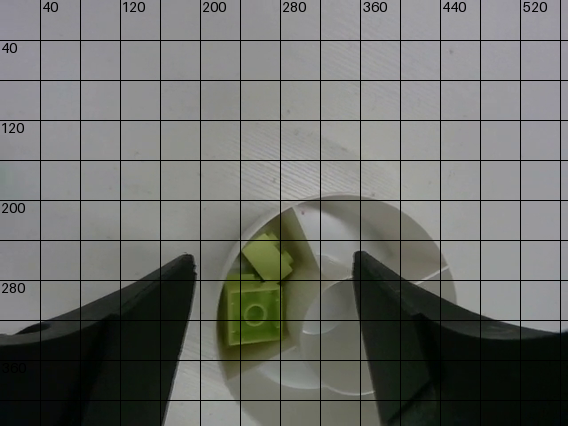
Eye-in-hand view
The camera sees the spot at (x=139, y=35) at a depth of 27.3 cm.
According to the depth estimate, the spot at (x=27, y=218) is 25.9 cm from the camera.
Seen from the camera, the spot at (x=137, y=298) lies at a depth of 9.6 cm.
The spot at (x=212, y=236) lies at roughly 28.1 cm from the camera.
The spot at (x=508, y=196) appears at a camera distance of 32.6 cm.
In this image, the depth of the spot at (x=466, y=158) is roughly 31.9 cm.
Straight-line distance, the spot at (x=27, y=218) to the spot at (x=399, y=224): 26.9 cm.
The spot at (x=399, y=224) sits 22.8 cm from the camera.
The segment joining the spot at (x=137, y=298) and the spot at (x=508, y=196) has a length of 34.2 cm.
